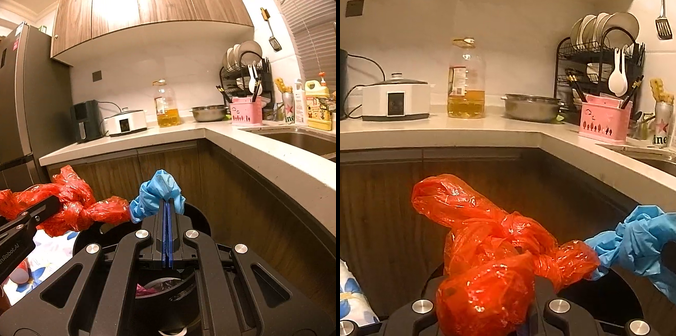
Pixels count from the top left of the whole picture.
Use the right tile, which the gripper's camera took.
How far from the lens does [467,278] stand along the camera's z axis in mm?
74

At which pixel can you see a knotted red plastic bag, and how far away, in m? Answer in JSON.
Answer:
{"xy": [487, 276], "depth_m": 0.075}

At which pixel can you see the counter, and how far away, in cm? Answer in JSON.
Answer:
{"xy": [406, 132], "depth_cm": 65.3}

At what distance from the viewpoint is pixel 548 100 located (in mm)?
1105

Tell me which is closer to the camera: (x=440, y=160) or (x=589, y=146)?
(x=589, y=146)

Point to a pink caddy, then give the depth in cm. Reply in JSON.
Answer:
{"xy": [604, 121], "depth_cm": 74.8}

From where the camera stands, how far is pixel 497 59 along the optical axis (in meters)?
1.235

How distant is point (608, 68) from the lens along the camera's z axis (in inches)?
38.33

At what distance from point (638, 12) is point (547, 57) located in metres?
0.553

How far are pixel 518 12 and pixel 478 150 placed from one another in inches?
35.24

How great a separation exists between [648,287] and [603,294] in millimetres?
180

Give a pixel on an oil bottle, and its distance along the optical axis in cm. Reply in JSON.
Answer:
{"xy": [466, 80], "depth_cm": 99.9}

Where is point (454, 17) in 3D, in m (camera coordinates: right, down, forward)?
(-0.244, -0.737, 1.107)

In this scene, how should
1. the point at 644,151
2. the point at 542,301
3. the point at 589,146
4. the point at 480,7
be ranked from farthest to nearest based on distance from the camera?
the point at 480,7 → the point at 644,151 → the point at 589,146 → the point at 542,301

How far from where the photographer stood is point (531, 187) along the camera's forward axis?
839 mm

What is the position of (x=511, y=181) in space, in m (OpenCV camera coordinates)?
(0.009, 0.040, 0.811)

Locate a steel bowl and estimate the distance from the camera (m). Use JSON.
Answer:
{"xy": [532, 107], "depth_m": 1.100}

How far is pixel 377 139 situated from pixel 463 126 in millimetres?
257

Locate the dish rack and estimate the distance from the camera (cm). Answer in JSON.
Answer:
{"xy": [602, 55], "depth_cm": 96.5}

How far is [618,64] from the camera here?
913 millimetres

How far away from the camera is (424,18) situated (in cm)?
106.3

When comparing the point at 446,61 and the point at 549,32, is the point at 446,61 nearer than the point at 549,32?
Yes

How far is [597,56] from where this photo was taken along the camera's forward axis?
3.410 feet
